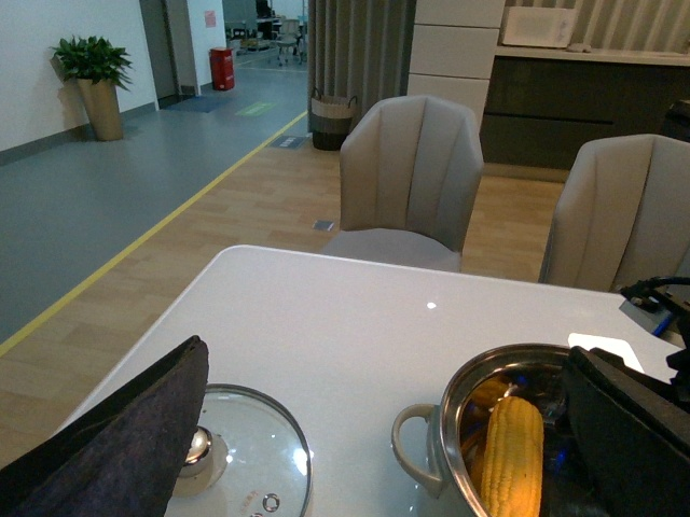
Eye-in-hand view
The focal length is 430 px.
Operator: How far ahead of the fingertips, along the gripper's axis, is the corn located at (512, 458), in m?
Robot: 0.145 m
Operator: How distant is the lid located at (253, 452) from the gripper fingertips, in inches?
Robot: 16.5 in
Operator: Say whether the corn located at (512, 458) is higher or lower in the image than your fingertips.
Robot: lower
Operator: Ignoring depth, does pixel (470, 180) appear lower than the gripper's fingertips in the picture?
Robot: no
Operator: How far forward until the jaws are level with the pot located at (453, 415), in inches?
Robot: 6.7 in
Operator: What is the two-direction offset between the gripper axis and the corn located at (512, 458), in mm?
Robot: 128 mm right and 240 mm down
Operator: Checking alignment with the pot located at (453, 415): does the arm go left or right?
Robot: right
